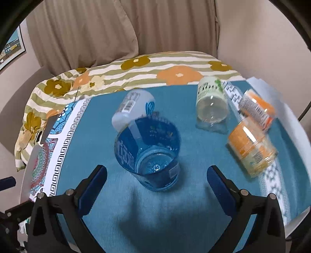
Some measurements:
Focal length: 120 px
Who is nearer to the camera, the surface at x=105, y=203 or the surface at x=119, y=47? -> the surface at x=105, y=203
Verify: the surface at x=105, y=136 has smaller depth from the camera than the white cup at x=132, y=108. -> no
Checking: how far is the surface at x=168, y=223 from the white cup at x=132, y=108 (cm)? -> about 17.8 cm
How far apart, point to point, are the surface at x=150, y=117 and the surface at x=105, y=136 (cm)? -> about 14.7 cm
Quick one: depth of the surface at x=175, y=42 (cm)? -> about 105.3 cm
